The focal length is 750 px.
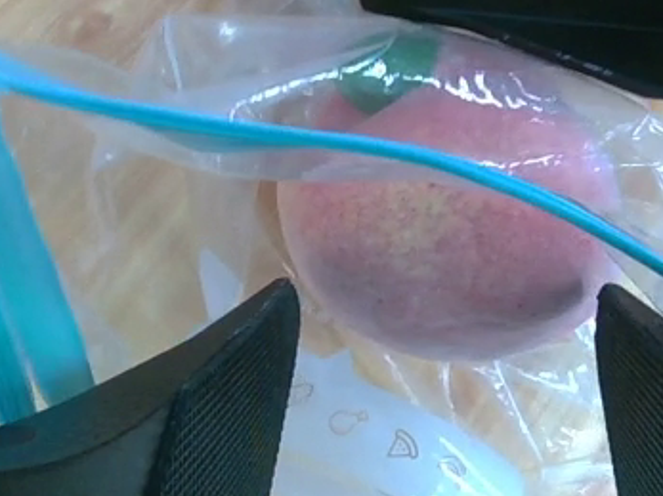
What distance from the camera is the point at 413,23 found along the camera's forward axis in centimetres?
16.3

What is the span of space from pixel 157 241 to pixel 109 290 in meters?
0.015

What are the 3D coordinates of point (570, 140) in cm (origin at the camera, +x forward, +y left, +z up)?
(14.0, -4.7, 2.1)

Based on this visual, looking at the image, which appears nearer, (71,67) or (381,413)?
(71,67)

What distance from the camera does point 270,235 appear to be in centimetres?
19.4

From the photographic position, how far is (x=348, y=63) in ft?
0.505

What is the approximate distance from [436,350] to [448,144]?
4.3cm

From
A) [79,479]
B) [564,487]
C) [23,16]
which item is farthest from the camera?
[564,487]

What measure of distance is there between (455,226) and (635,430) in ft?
0.162

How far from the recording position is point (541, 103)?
0.466 ft

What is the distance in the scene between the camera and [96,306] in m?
0.182

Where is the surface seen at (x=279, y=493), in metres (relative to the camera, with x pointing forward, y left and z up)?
(0.200, 0.013, -0.063)

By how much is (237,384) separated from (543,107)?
7.8 cm

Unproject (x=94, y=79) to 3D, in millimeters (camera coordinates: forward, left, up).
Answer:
(178, 53, 39)

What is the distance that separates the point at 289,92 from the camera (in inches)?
6.26

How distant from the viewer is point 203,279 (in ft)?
0.622

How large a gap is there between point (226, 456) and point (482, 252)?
0.060 metres

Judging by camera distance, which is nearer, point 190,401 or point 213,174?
point 190,401

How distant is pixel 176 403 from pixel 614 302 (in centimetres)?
8.0

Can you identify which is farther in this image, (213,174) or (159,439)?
(213,174)

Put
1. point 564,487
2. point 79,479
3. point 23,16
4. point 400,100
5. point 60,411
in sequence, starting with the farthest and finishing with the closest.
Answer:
1. point 564,487
2. point 23,16
3. point 400,100
4. point 60,411
5. point 79,479

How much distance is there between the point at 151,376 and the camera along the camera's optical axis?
0.104 metres

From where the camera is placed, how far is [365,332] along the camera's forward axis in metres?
0.159
